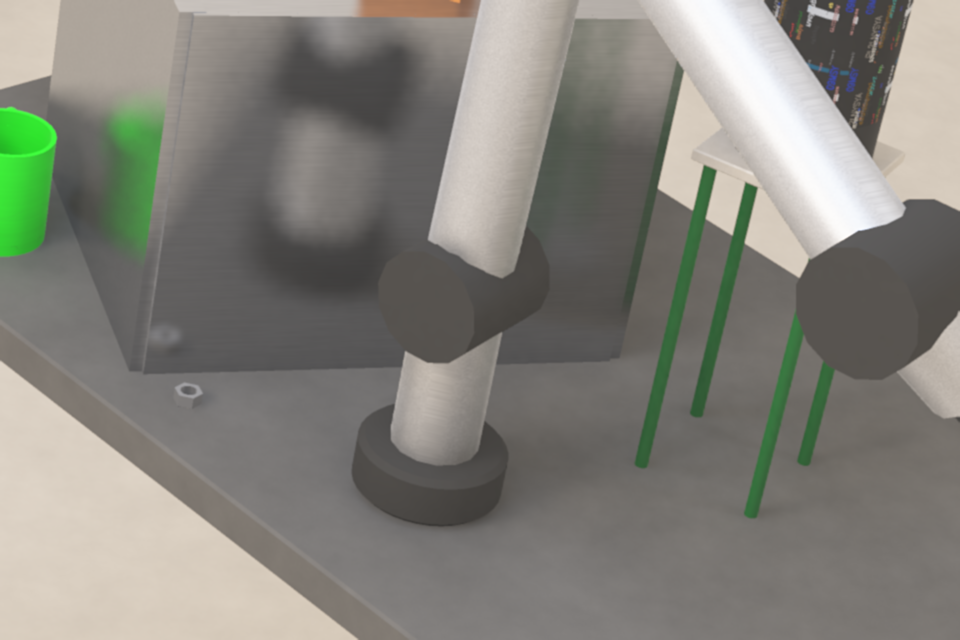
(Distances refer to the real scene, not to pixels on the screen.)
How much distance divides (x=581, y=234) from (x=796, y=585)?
286 mm

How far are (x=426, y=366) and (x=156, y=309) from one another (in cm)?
20.6

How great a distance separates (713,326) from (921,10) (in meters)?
2.622

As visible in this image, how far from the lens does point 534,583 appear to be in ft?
7.088

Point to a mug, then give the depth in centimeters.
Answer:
(24, 180), 235.2 centimeters

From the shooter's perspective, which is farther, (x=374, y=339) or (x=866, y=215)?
(x=374, y=339)

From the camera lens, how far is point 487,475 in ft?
7.189

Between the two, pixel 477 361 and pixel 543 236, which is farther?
pixel 543 236

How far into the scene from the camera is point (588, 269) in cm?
234.7

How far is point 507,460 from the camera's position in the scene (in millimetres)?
2214

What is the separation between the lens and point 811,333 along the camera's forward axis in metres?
1.821

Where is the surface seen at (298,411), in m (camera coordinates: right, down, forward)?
(-0.117, 0.059, 2.278)

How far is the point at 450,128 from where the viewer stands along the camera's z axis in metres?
2.251

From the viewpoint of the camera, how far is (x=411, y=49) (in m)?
2.210

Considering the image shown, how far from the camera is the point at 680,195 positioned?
429.5cm

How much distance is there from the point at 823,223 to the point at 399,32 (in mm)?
457

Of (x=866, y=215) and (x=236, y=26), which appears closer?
(x=866, y=215)

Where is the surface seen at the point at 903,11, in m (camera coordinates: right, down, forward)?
(0.254, -0.185, 2.110)
